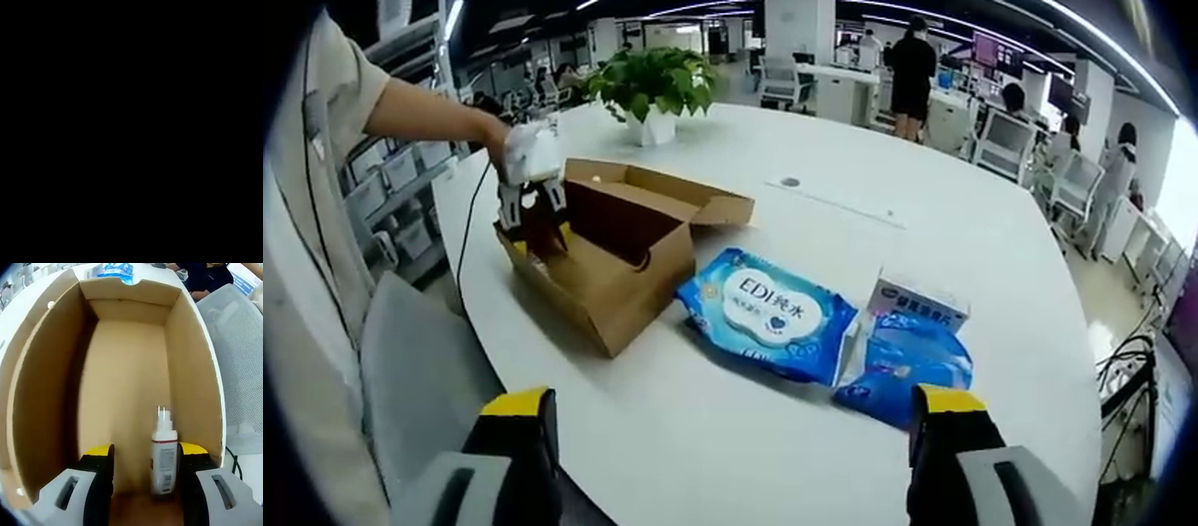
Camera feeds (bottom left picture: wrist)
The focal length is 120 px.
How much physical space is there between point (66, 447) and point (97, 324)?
0.201 metres

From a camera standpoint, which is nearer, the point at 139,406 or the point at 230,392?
the point at 139,406

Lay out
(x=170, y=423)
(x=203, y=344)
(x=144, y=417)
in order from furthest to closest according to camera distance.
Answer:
(x=144, y=417) → (x=170, y=423) → (x=203, y=344)

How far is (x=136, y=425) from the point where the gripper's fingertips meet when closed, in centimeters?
2.2

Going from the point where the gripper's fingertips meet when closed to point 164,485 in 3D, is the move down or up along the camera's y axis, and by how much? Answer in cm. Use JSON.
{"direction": "down", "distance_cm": 5.1}

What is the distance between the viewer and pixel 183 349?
4.81 inches

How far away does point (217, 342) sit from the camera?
0.705ft

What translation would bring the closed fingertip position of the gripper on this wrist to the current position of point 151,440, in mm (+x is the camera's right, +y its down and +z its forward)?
(10, 9, 15)

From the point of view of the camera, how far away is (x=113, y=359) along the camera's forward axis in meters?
0.160

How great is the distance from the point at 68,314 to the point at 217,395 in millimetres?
187

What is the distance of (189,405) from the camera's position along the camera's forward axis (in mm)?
112

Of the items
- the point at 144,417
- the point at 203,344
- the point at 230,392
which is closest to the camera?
the point at 203,344

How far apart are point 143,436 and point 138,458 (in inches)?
1.21

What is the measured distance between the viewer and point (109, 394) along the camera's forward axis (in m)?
0.148

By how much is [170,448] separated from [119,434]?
0.063 meters

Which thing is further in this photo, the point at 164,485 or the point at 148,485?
the point at 148,485

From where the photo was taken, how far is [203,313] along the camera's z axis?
9.26 inches

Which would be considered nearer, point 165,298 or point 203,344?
point 203,344

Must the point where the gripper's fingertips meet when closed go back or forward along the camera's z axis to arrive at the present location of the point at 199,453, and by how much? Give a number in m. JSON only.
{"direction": "back", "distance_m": 0.047}

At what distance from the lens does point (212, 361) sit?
0.075 metres

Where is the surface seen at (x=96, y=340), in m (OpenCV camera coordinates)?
(-0.058, -0.084, 0.166)

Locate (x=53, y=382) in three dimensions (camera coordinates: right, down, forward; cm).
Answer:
(-8.9, -1.3, 10.8)

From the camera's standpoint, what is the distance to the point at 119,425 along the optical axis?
0.459 ft

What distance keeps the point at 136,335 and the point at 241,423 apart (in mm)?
253

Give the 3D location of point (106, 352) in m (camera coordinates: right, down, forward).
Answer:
(-0.039, -0.061, 0.162)

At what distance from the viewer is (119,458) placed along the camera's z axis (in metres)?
0.130

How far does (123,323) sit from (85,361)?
0.096 metres
